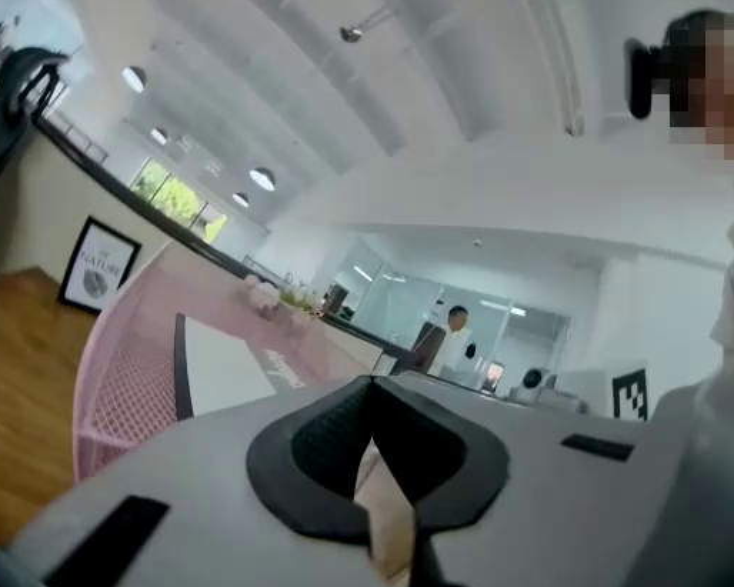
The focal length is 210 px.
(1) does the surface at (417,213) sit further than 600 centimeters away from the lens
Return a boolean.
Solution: false
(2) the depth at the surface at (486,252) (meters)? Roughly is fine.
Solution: Roughly 2.85 meters.
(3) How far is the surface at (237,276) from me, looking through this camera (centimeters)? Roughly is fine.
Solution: 53 centimeters or so.
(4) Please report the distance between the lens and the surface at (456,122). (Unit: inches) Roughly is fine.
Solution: I'd estimate 76 inches.
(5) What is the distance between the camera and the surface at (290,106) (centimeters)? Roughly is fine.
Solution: 280 centimeters or so.
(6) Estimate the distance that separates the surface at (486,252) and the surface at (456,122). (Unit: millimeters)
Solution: Best guess: 1807 millimeters.
